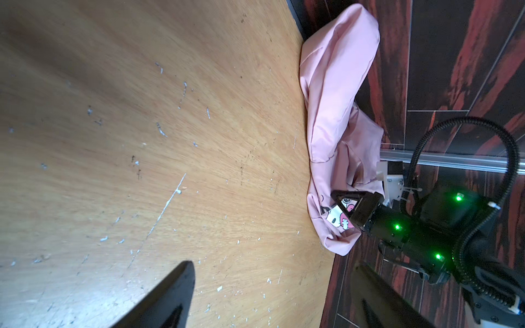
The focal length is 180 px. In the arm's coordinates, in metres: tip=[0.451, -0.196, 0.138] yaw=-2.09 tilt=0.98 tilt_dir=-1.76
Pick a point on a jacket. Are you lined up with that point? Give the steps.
Jacket: pixel (335, 85)
Spot straight below the gripper: (155, 212)
Error right in the picture: about 0.259 m
Error up in the picture: about 0.135 m
Picture right, in the arm's axes = (cos(yaw), sin(yaw)) = (cos(-2.09), sin(-2.09)) = (-0.496, -0.868)
Picture up, in the arm's axes = (-sin(yaw), cos(yaw)) = (0.868, -0.496)
Move = error right * picture right + error up * picture up = 0.259 * (-0.496, -0.868) + 0.135 * (0.868, -0.496) = (-0.011, -0.292) m
Target = tip + move = (0.451, -0.196) + (-0.011, -0.292) = (0.440, -0.488) m
Distance to move = sqrt((-0.011)^2 + (-0.292)^2) = 0.292 m
Lined up (within 0.02 m)? 0.292 >= 0.02, so no
